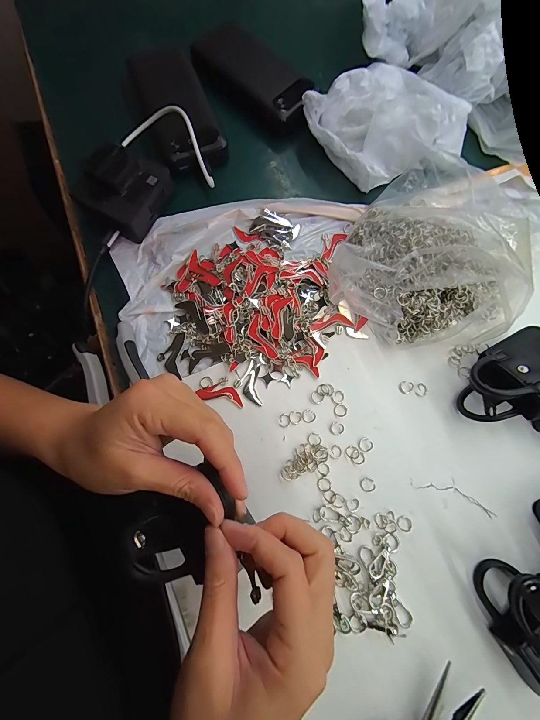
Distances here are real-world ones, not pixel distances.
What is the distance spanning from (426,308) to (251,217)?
0.206m

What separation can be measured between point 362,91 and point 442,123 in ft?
0.300

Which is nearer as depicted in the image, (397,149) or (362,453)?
(362,453)

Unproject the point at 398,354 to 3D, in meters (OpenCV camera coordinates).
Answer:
(0.133, -0.006, 0.309)

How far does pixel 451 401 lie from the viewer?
299 millimetres

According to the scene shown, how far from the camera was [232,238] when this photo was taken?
0.332 m

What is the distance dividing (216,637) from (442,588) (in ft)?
0.748

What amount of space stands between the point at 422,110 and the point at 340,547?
42.4 centimetres

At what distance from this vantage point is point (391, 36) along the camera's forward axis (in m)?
0.344

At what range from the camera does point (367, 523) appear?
0.271 meters

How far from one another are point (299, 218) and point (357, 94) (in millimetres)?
140

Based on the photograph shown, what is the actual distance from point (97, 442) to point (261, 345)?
168 millimetres

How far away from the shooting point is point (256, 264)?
1.035 ft

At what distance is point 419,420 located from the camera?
0.968ft

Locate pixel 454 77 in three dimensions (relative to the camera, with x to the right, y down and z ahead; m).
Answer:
(0.197, -0.302, 0.320)

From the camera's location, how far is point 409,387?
0.979 feet

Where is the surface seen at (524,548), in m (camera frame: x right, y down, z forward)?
(0.228, 0.170, 0.269)

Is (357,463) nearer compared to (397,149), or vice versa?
(357,463)

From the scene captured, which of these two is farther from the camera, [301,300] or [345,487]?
[301,300]

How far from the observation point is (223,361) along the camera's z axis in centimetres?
29.6

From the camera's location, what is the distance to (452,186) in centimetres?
34.3
